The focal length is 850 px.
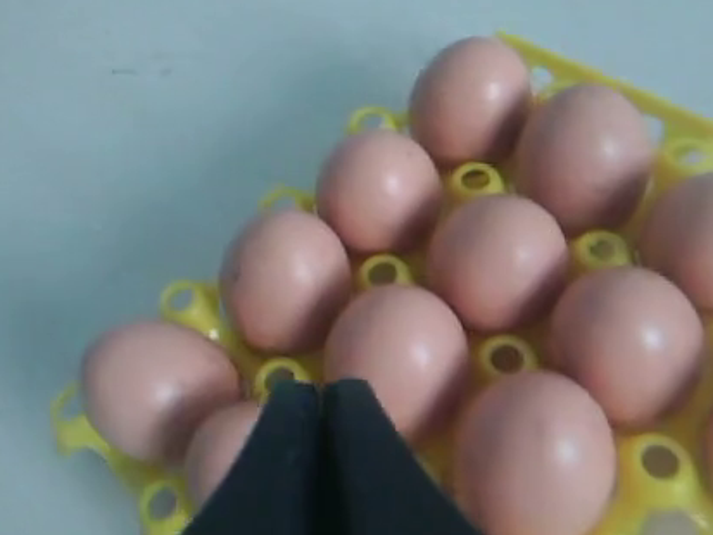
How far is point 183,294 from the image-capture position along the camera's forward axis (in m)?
0.271

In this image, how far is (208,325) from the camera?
0.262 metres

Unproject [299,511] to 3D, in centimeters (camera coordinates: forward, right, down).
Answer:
(8.6, -0.6, 2.4)

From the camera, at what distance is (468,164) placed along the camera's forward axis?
11.06 inches

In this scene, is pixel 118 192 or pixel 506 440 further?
pixel 118 192

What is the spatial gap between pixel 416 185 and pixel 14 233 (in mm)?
177

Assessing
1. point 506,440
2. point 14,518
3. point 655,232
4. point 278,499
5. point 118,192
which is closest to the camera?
point 278,499

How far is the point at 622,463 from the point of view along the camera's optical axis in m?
0.224

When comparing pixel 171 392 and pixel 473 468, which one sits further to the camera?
pixel 171 392

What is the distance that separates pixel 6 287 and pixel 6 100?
0.328ft

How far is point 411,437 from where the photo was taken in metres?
0.232

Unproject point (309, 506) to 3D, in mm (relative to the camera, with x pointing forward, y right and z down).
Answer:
(94, -5, 26)

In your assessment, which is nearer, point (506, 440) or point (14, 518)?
point (506, 440)

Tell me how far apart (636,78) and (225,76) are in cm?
17.7

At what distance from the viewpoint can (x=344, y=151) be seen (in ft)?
0.881

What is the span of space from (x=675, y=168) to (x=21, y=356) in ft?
0.784

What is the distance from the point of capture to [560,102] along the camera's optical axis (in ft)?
0.871

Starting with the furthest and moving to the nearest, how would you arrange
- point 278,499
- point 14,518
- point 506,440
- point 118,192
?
point 118,192 > point 14,518 > point 506,440 > point 278,499

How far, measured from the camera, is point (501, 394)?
21.7 cm

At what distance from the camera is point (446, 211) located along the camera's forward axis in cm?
27.8

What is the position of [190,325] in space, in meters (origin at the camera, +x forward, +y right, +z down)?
(0.262, -0.051, 0.018)

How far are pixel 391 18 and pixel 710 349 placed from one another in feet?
0.715

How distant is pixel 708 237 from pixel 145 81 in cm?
25.3
